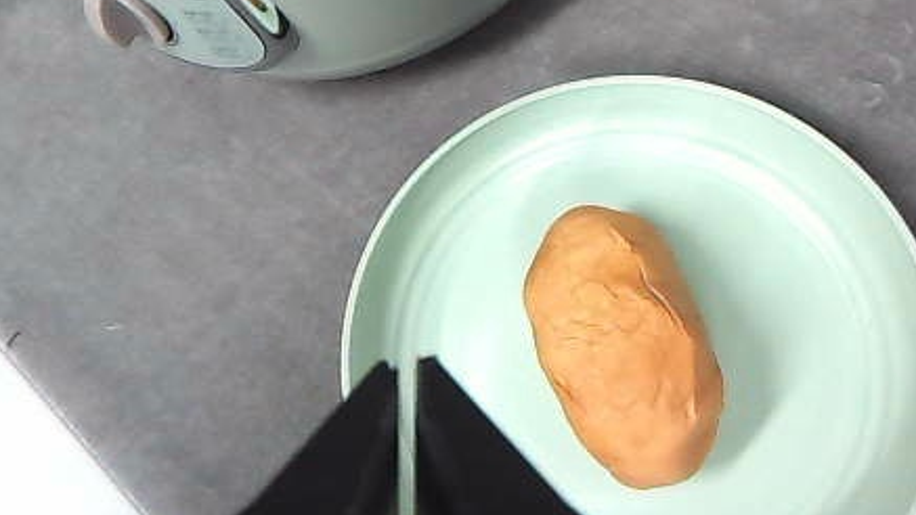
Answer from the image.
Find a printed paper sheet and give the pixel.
I can't answer that: there isn't a printed paper sheet in the photo.
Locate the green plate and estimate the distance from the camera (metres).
(808, 187), 0.331 metres
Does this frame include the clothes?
No.
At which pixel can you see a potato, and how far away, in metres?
(625, 342), 0.298 metres
